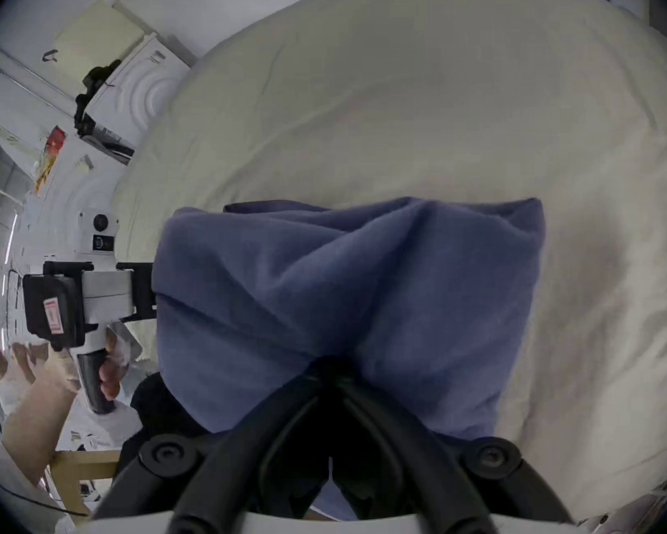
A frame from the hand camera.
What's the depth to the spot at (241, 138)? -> ~8.7 in
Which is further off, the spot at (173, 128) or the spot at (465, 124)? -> the spot at (173, 128)
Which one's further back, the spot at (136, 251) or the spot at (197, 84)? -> the spot at (197, 84)
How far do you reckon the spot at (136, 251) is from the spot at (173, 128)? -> ~12.2 in
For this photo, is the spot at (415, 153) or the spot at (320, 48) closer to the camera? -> the spot at (415, 153)
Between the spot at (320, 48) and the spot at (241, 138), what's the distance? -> ~6.5 in
